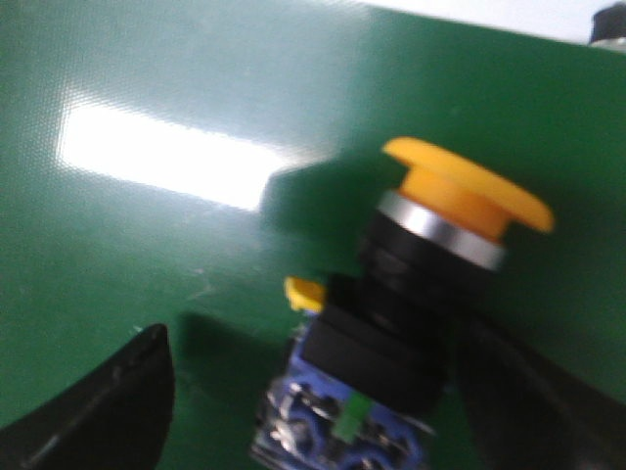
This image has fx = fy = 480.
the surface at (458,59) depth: 12.5 centimeters
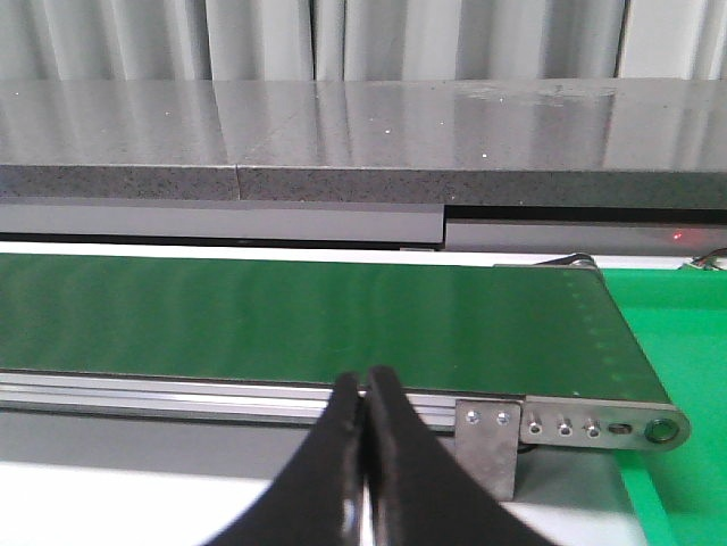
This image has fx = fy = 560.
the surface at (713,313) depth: 47.8 centimeters
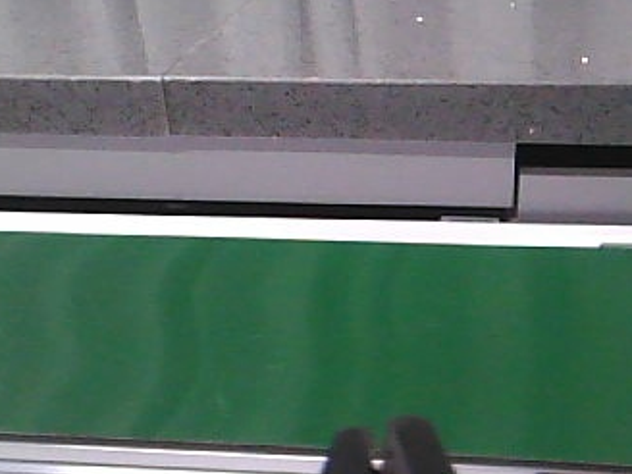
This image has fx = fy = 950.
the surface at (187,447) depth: 30.7 centimeters
